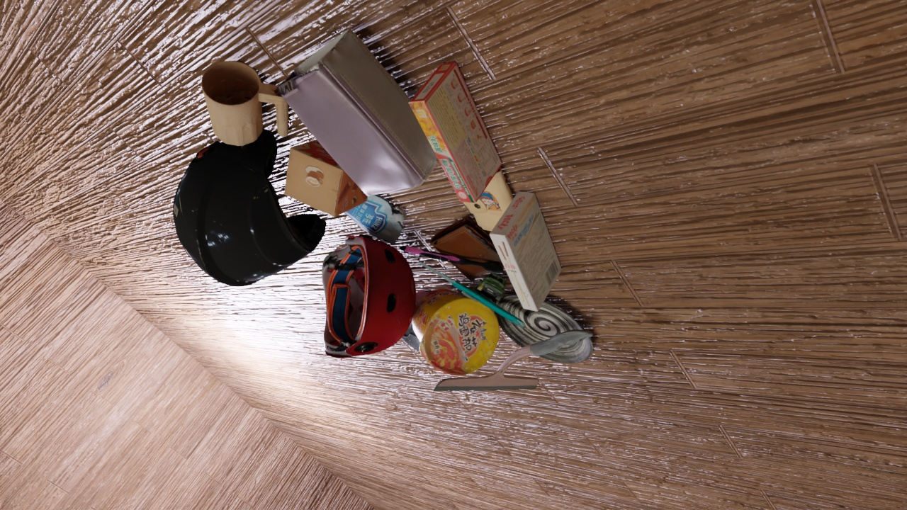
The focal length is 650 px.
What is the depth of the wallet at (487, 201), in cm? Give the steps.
Endpoints: (501, 169), (487, 231)
Actual span: about 8.9 cm
Apparent span = sqrt((501 - 487)^2 + (231 - 169)^2) = 64 px
Distance from the camera = focal length * actual span / apparent span = 650 * 8.9 / 64 = 90.4 cm
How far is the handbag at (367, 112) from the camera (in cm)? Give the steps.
Endpoints: (309, 56), (420, 185)
Actual span: about 22.2 cm
Apparent span = sqrt((420 - 309)^2 + (185 - 56)^2) = 170 px
Distance from the camera = focal length * actual span / apparent span = 650 * 22.2 / 170 = 84.9 cm
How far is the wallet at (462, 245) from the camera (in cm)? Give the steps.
Endpoints: (444, 228), (486, 273)
Actual span: about 9.8 cm
Apparent span = sqrt((486 - 444)^2 + (273 - 228)^2) = 62 px
Distance from the camera = focal length * actual span / apparent span = 650 * 9.8 / 62 = 102.7 cm
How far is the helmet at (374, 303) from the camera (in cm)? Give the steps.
Endpoints: (363, 235), (363, 355)
Actual span: about 20.7 cm
Apparent span = 355 - 235 = 120 px
Distance from the camera = focal length * actual span / apparent span = 650 * 20.7 / 120 = 112.1 cm
